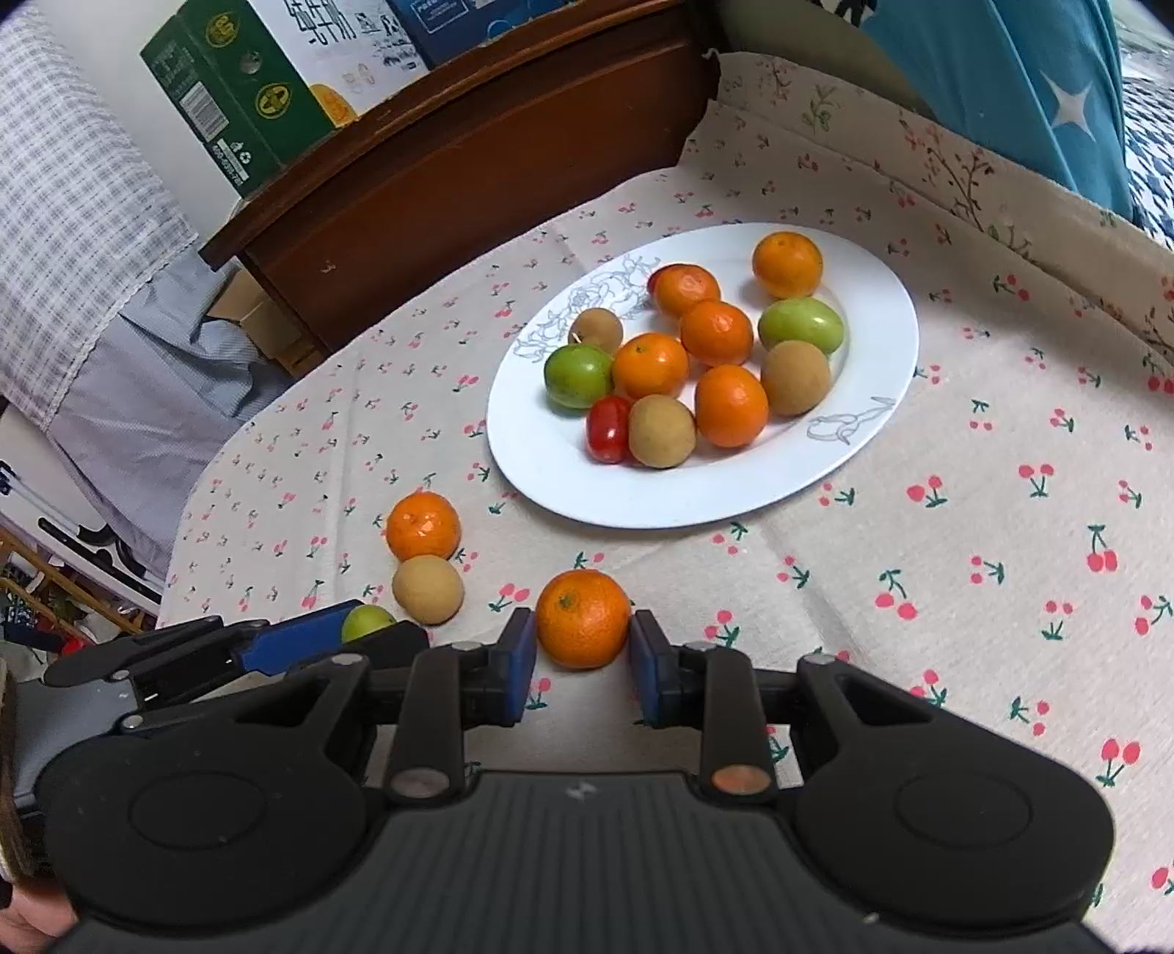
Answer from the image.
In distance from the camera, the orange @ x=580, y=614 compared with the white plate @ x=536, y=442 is closer.
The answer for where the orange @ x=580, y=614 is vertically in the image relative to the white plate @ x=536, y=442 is down.
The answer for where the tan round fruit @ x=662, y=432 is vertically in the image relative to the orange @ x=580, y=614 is up.
